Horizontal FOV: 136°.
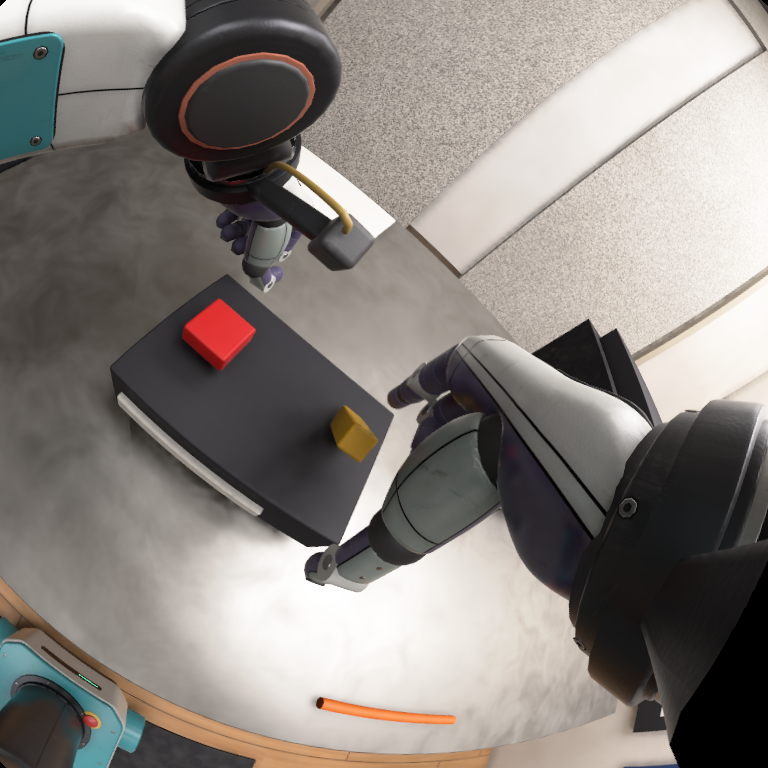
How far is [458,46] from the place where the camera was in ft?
2.088

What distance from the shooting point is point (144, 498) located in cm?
18.1

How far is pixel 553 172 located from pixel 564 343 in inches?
27.50

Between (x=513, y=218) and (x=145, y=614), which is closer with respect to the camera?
(x=145, y=614)

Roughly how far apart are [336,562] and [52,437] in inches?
9.08

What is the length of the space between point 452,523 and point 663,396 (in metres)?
1.925

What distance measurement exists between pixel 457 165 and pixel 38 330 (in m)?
1.211

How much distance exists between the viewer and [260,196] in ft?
0.424

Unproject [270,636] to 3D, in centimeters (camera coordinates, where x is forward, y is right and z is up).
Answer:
(18.6, -8.7, -19.4)

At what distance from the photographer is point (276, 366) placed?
0.218m

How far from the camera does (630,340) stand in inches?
44.32

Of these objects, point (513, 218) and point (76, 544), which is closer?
point (76, 544)

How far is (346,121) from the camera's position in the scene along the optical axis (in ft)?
3.072

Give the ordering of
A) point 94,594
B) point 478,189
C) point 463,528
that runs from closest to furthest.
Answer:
point 463,528 → point 94,594 → point 478,189

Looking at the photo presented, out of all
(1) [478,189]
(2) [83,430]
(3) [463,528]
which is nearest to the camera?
(3) [463,528]

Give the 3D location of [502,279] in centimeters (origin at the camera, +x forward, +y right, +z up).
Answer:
(118.9, 47.2, 41.6)

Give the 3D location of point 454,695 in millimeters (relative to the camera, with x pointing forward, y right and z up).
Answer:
(236, 78, -345)

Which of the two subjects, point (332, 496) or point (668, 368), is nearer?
point (332, 496)

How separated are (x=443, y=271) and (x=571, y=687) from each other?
34.93 inches

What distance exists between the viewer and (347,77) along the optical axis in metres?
0.807

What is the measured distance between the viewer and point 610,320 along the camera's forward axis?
111.3 cm

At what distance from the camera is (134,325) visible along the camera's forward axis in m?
0.226

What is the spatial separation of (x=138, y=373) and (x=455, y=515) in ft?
0.602
